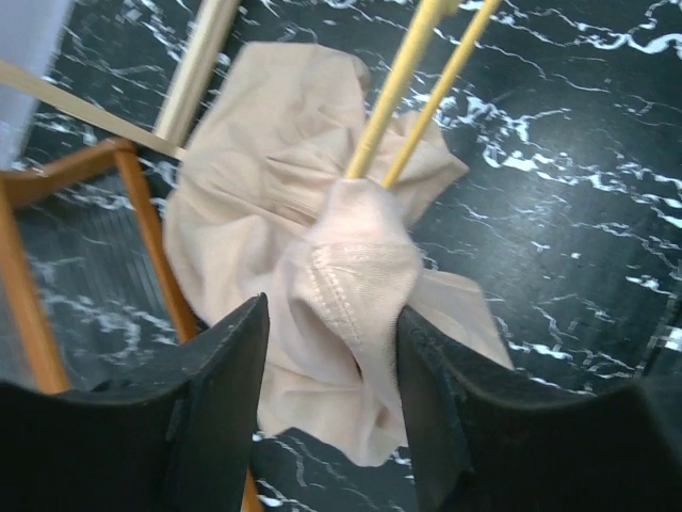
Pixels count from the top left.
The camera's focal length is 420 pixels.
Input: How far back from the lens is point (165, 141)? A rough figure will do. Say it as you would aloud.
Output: four hundred seven millimetres
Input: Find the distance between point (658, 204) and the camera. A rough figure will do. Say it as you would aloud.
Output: three hundred ninety-three millimetres
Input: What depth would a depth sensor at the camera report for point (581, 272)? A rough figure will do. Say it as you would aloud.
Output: four hundred three millimetres
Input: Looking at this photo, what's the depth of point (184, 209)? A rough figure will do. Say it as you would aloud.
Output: three hundred eighty-two millimetres
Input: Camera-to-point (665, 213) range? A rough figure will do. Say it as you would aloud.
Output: three hundred ninety-three millimetres
